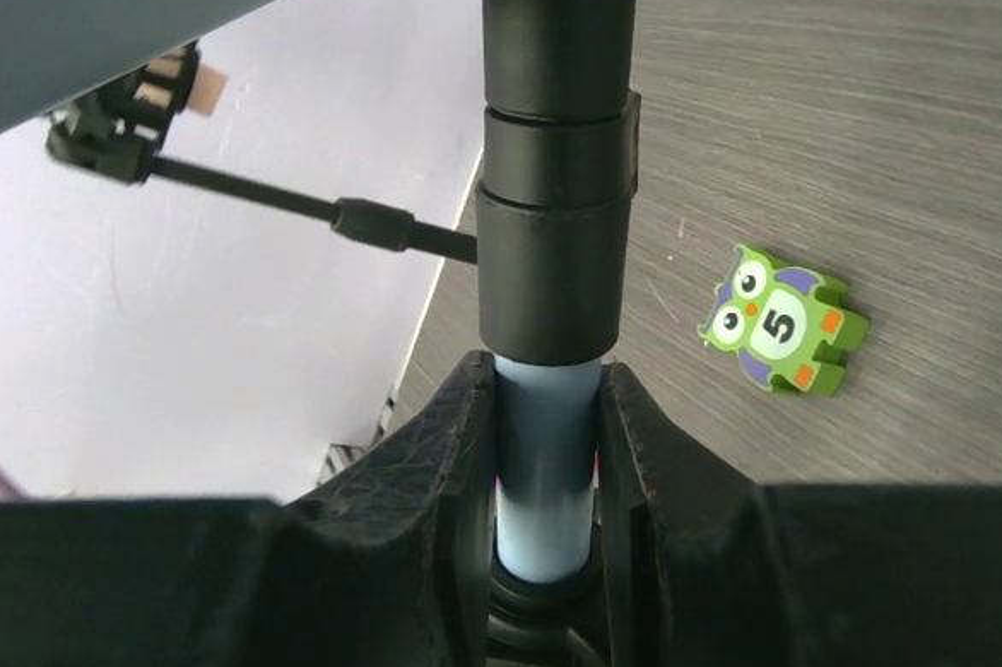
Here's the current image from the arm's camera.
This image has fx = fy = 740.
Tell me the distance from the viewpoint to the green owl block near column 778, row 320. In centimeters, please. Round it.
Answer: 32 cm.
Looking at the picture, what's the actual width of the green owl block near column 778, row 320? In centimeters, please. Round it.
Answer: 7 cm.
